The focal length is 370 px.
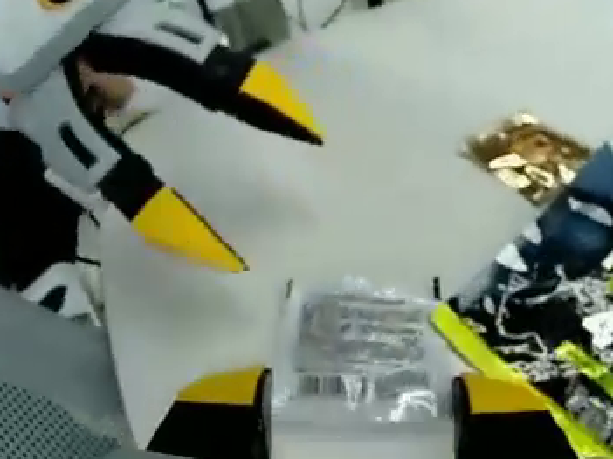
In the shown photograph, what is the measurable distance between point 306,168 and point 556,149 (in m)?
0.15

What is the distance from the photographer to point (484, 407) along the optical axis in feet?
0.26

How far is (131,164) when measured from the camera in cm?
13.7

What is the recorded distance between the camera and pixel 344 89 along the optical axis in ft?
0.94

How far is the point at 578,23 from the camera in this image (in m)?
0.28

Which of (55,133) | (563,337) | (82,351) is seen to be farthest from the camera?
(82,351)

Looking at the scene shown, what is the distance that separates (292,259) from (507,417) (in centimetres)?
12.7

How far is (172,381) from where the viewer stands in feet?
0.51

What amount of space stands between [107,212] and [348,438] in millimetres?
256

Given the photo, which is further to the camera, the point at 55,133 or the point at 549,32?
the point at 549,32

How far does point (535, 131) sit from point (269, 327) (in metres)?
0.18

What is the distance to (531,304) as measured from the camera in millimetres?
122

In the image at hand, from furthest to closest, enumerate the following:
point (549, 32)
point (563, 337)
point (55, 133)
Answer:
point (549, 32), point (55, 133), point (563, 337)

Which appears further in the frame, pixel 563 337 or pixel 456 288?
pixel 456 288

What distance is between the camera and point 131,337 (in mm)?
179

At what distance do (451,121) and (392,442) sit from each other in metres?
0.19

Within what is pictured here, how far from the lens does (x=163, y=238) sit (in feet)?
0.46

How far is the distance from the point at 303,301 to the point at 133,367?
0.10m

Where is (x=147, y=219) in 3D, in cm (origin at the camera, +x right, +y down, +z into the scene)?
(-6.3, -0.3, 13.7)

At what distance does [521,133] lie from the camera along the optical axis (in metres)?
0.19

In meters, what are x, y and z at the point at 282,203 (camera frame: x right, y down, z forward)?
(-0.014, -0.015, 0.213)

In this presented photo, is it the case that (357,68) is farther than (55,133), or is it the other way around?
(357,68)

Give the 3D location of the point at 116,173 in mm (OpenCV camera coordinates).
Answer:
(-78, -21, 135)
